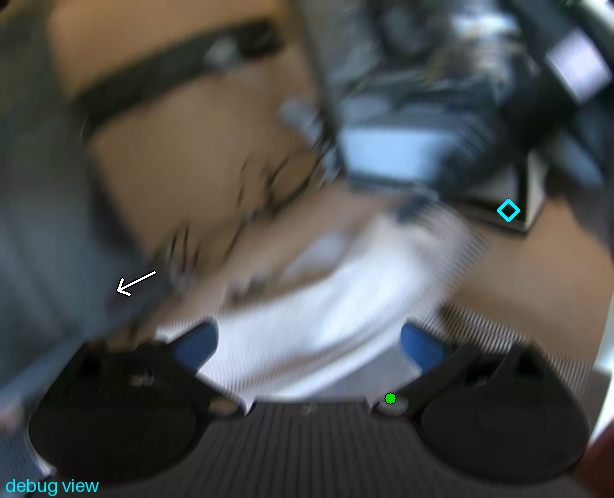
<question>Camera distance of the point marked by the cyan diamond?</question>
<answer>roughly 0.277 meters</answer>
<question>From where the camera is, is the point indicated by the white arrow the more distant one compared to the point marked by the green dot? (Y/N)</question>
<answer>Y</answer>
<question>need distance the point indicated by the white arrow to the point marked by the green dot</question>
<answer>roughly 0.285 meters</answer>
